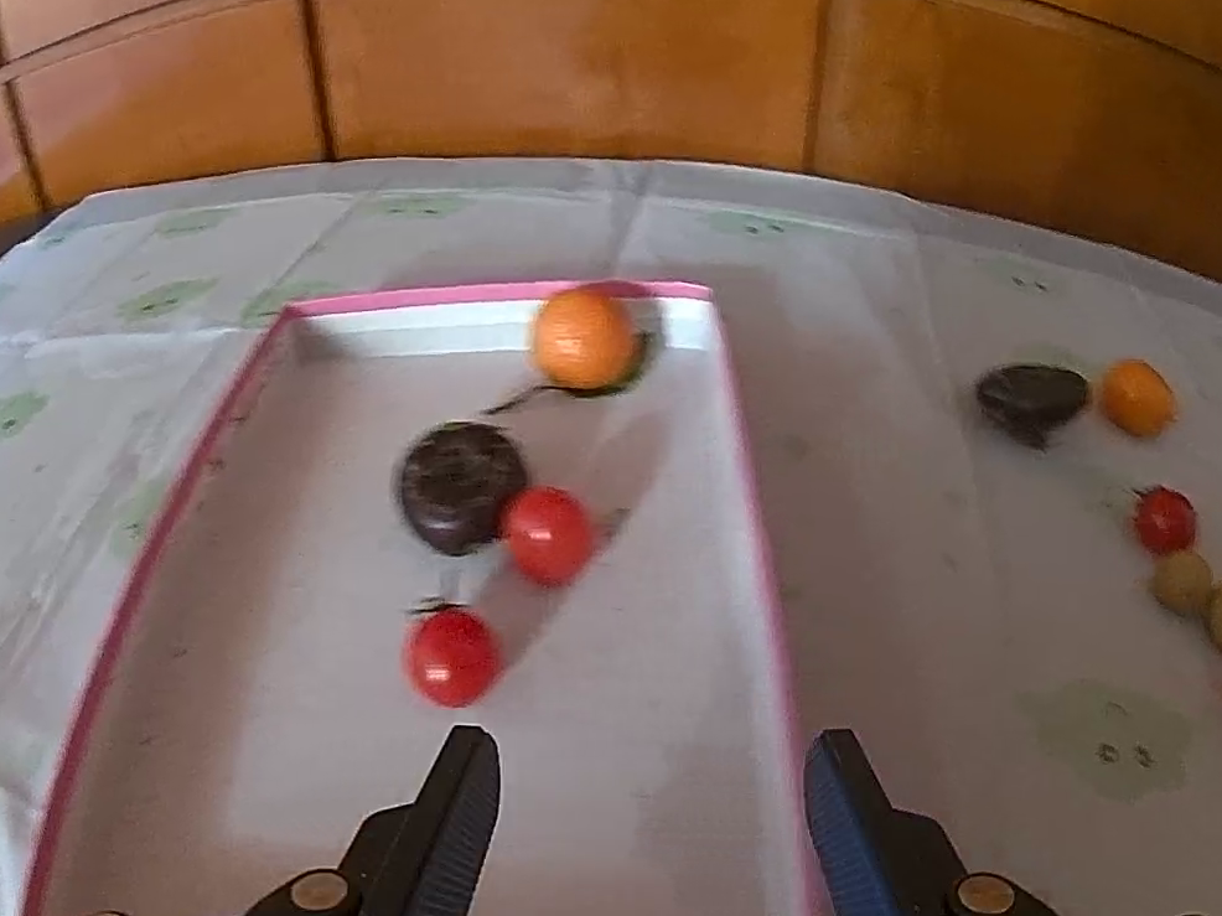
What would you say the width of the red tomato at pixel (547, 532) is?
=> 2.8 cm.
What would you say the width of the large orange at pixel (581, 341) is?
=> 3.9 cm.
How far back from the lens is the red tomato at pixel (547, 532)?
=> 21.3 cm.
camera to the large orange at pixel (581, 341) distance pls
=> 27.1 cm.
